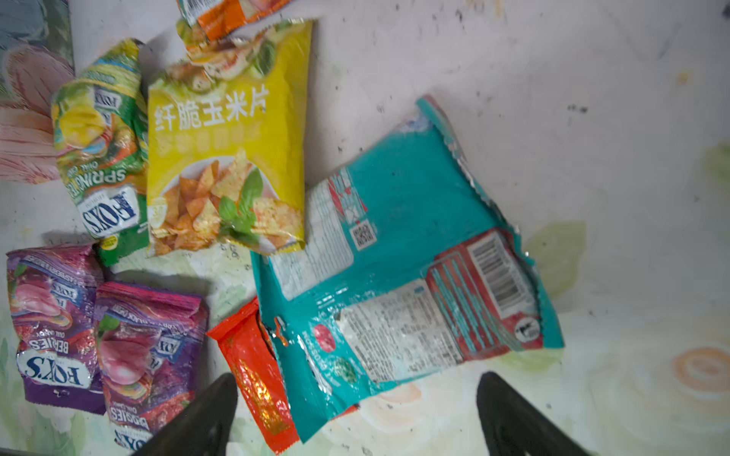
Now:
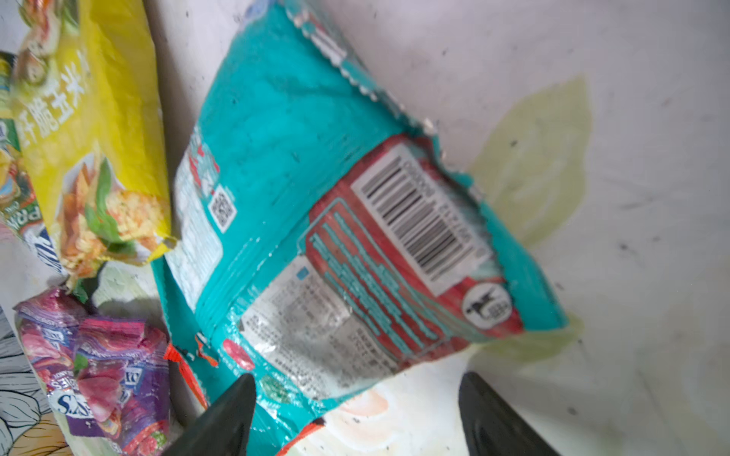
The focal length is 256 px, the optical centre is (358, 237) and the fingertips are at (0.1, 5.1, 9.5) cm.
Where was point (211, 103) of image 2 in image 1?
[366, 164]
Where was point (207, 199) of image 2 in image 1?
[349, 225]
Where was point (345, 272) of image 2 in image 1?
[449, 295]
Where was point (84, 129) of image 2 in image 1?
[230, 138]
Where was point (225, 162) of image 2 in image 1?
[376, 207]
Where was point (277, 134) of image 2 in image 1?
[424, 205]
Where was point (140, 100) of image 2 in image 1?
[298, 139]
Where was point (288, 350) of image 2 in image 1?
[369, 340]
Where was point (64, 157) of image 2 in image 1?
[194, 149]
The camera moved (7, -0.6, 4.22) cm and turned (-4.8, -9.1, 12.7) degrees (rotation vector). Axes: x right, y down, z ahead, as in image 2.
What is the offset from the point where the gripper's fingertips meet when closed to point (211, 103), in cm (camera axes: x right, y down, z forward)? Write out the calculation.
In image 1: (366, 164)
Lens distortion: small
Corrected for the turn = (366, 164) rotated by (4.8, 9.1, -12.7) degrees = (388, 135)
Disparity in x = 388 - 211 = 177 px
Pixels from centre = 388 - 358 = 30 px
Depth = (focal length × move right - pixels from centre × move ahead) / disparity = (256 × 7 - 30 × 4.22) / 177 = (1792 - 126.6) / 177 = 1665.4 / 177 = 9.4 cm
Right of the camera ≈ -5.4 cm
Down from the camera ≈ -4.6 cm
From the fingertips = (right, down, depth) - fingertips = (-5.4, -4.6, 9.4) - (0.1, 5.1, 9.5) = (-5.5, -9.7, -0.1) cm
Is that point where the fingertips would close? no
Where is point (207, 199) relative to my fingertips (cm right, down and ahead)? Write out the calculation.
In image 1: (349, 225)
Lens distortion: small
Corrected for the turn = (349, 225) rotated by (4.8, 9.1, -12.7) degrees = (385, 201)
Disparity in x = 385 - 207 = 178 px
Pixels from centre = 385 - 358 = 27 px
Depth = (focal length × move right - pixels from centre × move ahead) / disparity = (256 × 7 - 27 × 4.22) / 178 = (1792 - 113.94) / 178 = 1678.06 / 178 = 9.4 cm
Right of the camera = (x - centre x) × depth / focal length = (207 - 358) × 9.4 / 256 = -5.5 cm
Down from the camera = (y - centre y) × depth / focal length = (199 - 237) × 9.4 / 256 = -1.4 cm
From the fingertips = (right, down, depth) - fingertips = (-5.5, -1.4, 9.4) - (0.1, 5.1, 9.5) = (-5.6, -6.5, -0.1) cm
Is that point where the fingertips would close? no
